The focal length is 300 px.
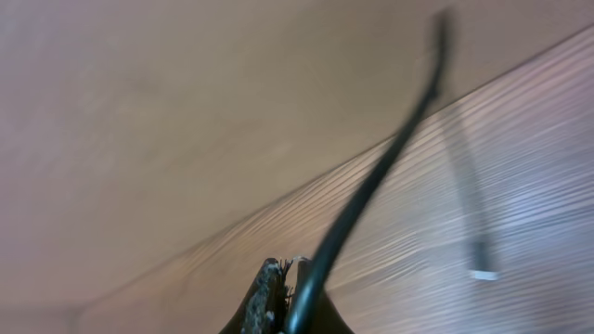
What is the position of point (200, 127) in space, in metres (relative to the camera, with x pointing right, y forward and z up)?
(-0.102, 0.327, 0.041)

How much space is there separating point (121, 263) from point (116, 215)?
0.838 ft

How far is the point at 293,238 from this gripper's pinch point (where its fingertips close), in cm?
39.6

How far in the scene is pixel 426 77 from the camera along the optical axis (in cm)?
33.7

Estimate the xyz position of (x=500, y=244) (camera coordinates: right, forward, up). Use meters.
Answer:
(0.220, 0.317, -0.084)

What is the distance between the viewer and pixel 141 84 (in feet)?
0.859

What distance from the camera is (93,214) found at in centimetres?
43.7

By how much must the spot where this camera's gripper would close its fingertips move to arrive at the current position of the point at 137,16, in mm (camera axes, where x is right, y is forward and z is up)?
(-110, 116, 140)

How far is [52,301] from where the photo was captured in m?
0.777

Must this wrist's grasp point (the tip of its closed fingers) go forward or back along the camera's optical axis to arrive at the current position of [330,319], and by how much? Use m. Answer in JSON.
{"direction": "back", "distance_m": 0.036}

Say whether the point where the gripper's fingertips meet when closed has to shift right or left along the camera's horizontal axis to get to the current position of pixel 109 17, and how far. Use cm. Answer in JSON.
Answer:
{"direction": "left", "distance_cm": 12.8}

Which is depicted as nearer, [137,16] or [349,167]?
[137,16]

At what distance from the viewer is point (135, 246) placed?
575 millimetres

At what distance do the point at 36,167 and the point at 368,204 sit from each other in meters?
0.398

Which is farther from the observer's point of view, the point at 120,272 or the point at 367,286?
the point at 120,272

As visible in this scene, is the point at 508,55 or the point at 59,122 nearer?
the point at 59,122

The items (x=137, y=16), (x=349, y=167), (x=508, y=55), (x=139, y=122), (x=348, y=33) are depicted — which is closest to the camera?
(x=137, y=16)

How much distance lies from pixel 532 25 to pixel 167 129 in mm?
391

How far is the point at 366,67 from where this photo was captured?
11.98 inches

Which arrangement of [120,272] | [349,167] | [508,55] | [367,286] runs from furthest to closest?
[120,272] → [349,167] → [367,286] → [508,55]

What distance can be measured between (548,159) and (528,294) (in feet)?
0.457

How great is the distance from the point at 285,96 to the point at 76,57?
0.180m

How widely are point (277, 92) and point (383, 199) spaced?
0.210m

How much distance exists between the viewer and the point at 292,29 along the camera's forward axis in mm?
249

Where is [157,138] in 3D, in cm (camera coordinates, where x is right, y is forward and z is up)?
(-15.0, 32.8, 2.9)

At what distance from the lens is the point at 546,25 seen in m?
0.307

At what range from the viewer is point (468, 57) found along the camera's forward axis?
0.323 m
